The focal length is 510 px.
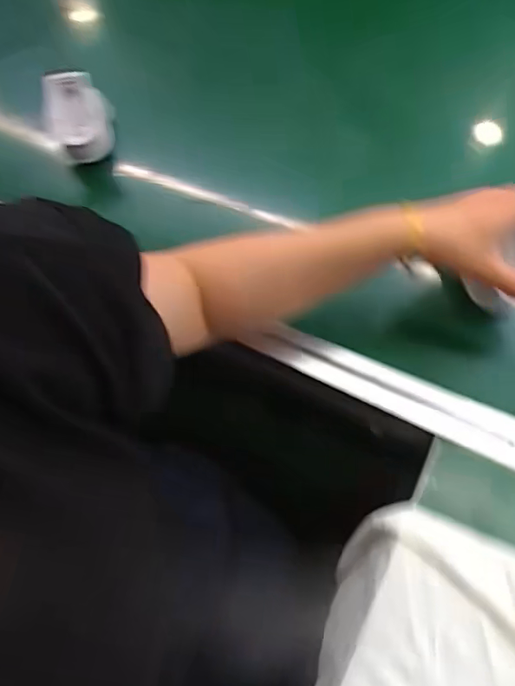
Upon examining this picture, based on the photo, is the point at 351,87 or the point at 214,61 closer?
the point at 351,87

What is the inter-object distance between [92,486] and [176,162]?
1666mm

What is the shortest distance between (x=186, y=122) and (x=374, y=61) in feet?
2.649

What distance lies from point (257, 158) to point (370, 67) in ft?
1.925

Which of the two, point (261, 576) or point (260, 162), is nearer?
point (261, 576)

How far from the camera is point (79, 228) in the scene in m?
0.289

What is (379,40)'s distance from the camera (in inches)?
38.77

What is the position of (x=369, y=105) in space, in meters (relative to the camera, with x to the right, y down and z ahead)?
(0.254, -0.539, 1.154)

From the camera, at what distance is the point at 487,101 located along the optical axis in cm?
101.7

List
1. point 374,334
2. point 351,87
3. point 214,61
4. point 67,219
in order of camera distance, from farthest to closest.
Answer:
point 214,61
point 351,87
point 374,334
point 67,219

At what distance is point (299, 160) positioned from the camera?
1.477 meters

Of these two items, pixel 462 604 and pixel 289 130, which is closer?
pixel 462 604

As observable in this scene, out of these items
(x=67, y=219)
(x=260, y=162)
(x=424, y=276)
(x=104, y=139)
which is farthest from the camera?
(x=260, y=162)

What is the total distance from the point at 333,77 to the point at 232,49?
344mm

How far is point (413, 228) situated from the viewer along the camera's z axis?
1.453ft

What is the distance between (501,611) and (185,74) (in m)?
1.524

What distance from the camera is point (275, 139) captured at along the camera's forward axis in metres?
1.541

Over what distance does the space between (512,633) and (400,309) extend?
30.4 centimetres

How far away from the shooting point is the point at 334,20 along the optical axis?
1035 mm

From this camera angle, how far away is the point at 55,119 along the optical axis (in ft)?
1.986

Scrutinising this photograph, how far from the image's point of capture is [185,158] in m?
1.831

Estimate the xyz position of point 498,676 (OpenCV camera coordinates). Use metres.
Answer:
(0.174, 0.241, 0.368)

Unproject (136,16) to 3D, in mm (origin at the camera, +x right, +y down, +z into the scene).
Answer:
(-306, -827, 1291)
